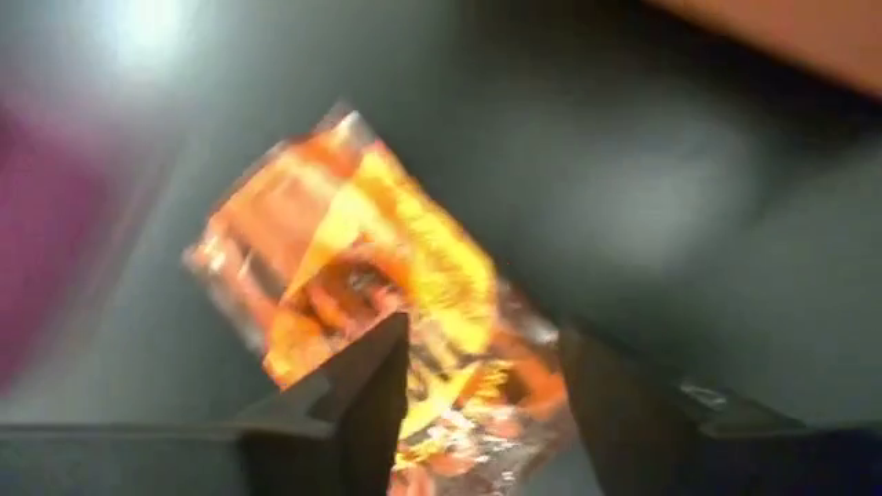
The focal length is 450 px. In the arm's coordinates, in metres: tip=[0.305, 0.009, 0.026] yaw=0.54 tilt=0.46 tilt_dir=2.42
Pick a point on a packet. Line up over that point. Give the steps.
Packet: at (328, 250)
Where the gripper would land: (488, 326)
Error right in the image ≈ -0.045 m
Error up in the image ≈ 0.021 m
Image right, in the arm's axes = (cos(yaw), sin(yaw)) = (cos(0.54), sin(0.54)) = (0.858, 0.514)
Image up, in the arm's axes = (-sin(yaw), cos(yaw)) = (-0.514, 0.858)
Move = error right × image right + error up × image up = -0.045 × (0.858, 0.514) + 0.021 × (-0.514, 0.858) = (-0.049, -0.005) m
New position = tip + move = (0.305, 0.009) + (-0.049, -0.005) = (0.256, 0.004) m
Distance to move = √((-0.049)² + (-0.005)²) = 0.049 m
Lined up before the move (within 0.02 m)? 0.049 ≥ 0.02, so no
